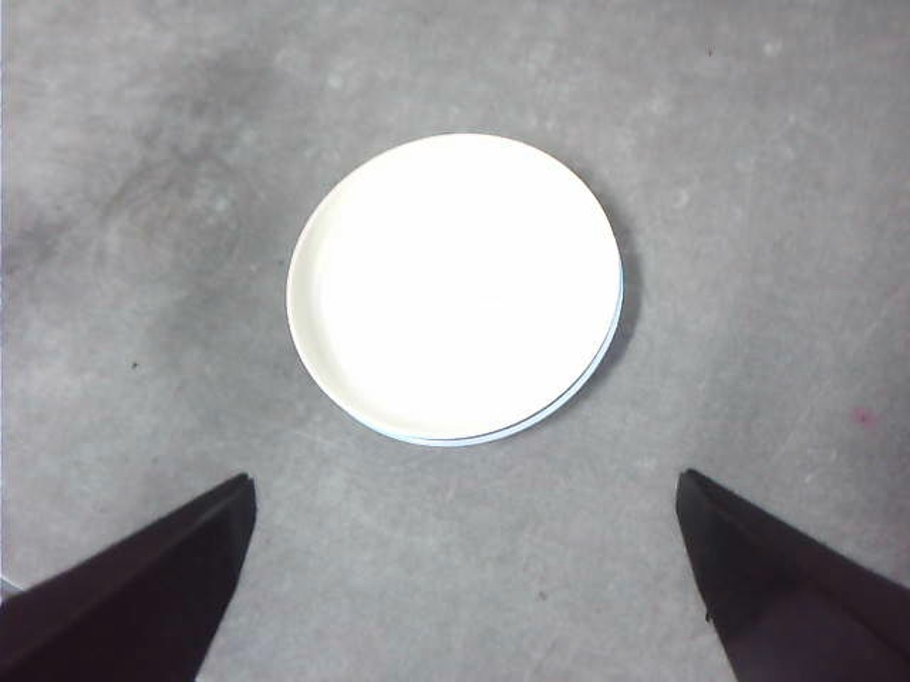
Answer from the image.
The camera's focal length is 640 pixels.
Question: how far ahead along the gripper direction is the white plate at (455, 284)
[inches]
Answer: 11.8

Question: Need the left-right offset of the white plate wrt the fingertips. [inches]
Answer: left 0.3

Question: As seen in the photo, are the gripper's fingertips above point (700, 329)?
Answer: no

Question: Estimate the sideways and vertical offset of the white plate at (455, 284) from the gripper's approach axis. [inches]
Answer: left 0.3, down 1.8

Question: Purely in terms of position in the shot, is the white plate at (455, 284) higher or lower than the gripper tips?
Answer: higher

